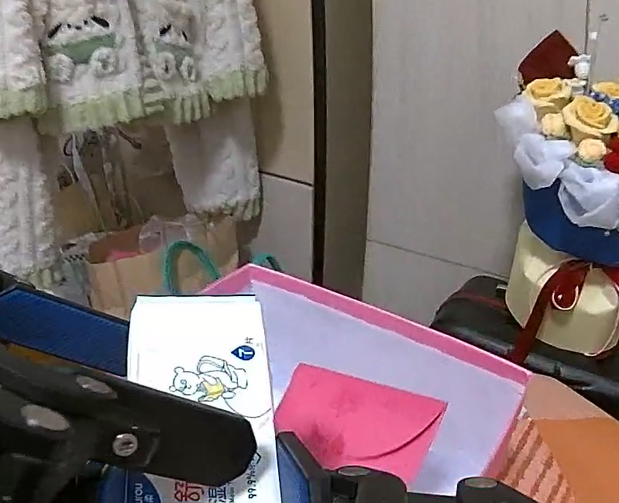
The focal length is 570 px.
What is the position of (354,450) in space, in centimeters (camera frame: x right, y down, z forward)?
(2.4, 9.6, 27.3)

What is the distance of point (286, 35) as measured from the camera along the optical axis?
1.122 metres

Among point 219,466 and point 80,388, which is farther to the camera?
point 219,466

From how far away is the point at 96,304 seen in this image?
1.154 m

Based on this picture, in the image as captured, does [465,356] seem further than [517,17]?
No

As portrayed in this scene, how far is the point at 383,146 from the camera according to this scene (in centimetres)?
100.4

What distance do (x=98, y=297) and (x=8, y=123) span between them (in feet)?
1.431

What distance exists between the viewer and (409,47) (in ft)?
2.985

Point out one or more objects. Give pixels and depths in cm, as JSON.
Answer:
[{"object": "red envelope", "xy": [355, 414], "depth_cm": 28.5}, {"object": "hanging cardigan", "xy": [115, 26], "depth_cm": 87.8}, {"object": "pink box", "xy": [385, 321], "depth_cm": 34.8}]

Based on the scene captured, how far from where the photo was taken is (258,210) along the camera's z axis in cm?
133.3

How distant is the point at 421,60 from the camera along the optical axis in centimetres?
90.9

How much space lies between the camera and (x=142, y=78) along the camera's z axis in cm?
94.9

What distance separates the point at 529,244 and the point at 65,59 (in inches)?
29.81

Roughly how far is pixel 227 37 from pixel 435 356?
861 mm

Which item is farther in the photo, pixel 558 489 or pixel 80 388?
pixel 558 489

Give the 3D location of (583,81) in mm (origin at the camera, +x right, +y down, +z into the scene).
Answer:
(344, -213, 636)

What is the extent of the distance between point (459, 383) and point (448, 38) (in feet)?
2.291

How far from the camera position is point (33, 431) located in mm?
68
